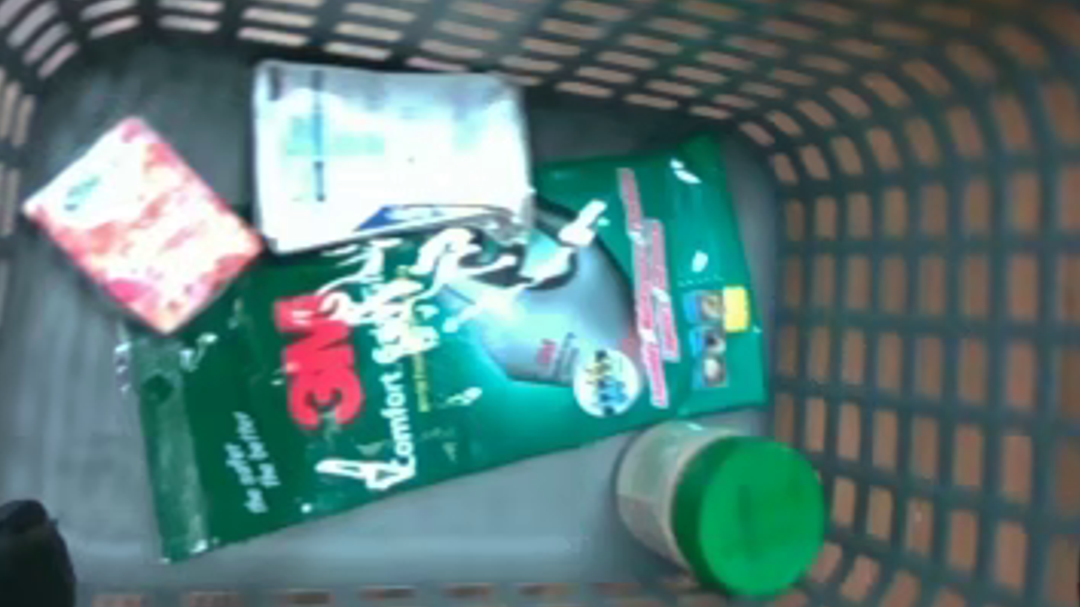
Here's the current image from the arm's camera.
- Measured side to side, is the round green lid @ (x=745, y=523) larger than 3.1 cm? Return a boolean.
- true
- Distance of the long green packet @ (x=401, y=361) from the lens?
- 44.3 cm, roughly.
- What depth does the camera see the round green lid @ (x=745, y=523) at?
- I'd say 42.0 cm.
